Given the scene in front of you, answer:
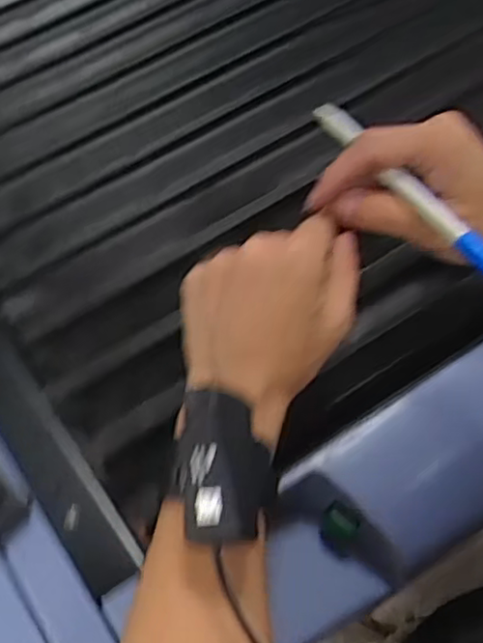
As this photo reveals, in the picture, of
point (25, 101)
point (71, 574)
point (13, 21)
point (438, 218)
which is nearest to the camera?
point (71, 574)

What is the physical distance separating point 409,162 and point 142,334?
0.626ft

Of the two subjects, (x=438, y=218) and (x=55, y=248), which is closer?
(x=438, y=218)

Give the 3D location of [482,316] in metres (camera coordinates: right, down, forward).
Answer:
(0.156, -0.002, 0.454)

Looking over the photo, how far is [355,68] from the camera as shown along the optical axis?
58.2 centimetres

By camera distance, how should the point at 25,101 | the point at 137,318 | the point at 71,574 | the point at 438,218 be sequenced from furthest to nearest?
the point at 25,101, the point at 137,318, the point at 438,218, the point at 71,574

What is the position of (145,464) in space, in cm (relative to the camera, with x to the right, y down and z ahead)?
(-6.0, 9.0, 40.4)

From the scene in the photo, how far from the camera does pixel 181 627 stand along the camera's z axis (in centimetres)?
30.6

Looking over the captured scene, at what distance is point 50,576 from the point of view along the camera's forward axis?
1.144 ft

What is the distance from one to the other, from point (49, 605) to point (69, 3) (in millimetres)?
542

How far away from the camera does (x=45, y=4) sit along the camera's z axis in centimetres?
64.5

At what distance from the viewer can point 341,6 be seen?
626mm

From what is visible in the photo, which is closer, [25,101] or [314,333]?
[314,333]

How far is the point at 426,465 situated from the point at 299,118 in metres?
0.294

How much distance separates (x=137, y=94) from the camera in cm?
57.6

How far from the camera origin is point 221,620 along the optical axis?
0.300m

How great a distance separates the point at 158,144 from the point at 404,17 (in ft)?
0.775

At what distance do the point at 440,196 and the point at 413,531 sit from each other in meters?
0.210

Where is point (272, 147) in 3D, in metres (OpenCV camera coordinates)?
(0.022, -0.131, 0.535)

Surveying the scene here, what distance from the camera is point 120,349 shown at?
439mm

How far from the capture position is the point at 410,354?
0.443m

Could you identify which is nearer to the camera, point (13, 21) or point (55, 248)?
point (55, 248)

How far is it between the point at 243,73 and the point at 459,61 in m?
0.173
